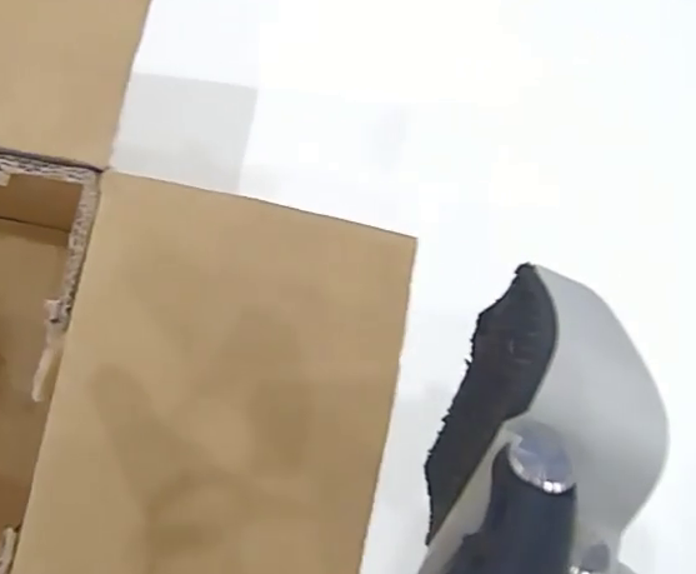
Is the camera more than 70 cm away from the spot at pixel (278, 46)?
No
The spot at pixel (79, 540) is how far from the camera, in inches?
~7.8 in
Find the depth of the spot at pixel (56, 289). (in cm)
~35.7 cm
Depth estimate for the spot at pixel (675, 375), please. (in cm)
~36.1 cm
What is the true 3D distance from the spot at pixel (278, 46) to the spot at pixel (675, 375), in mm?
~304 mm
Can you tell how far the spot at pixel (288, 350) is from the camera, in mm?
~209 mm
